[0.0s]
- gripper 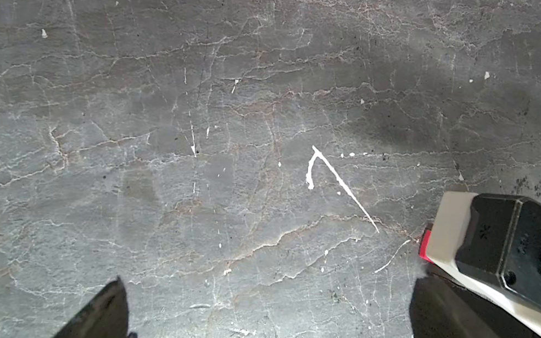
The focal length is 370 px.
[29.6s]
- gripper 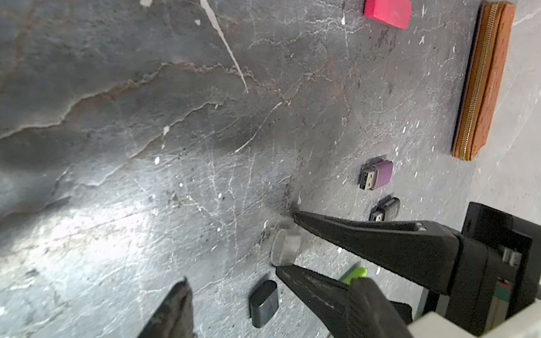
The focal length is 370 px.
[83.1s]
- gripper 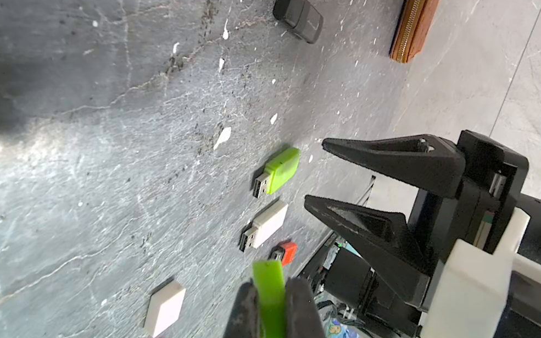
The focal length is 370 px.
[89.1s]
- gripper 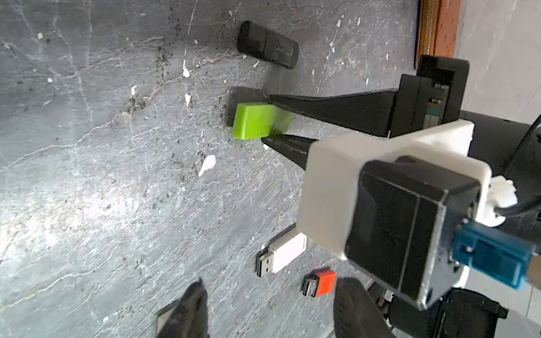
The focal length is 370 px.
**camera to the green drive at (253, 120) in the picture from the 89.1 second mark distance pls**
Close to 0.208 metres.

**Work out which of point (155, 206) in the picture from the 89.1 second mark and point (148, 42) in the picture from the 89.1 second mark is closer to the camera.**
The closer one is point (148, 42) in the picture from the 89.1 second mark.

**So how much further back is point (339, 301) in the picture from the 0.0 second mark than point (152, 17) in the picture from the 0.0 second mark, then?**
0.043 metres farther.

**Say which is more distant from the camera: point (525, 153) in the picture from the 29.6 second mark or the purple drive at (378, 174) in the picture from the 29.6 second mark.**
Point (525, 153) in the picture from the 29.6 second mark is more distant.

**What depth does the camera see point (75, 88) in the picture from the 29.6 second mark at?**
The depth is 0.095 metres.

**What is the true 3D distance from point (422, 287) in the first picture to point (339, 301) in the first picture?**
They're about 0.159 metres apart.

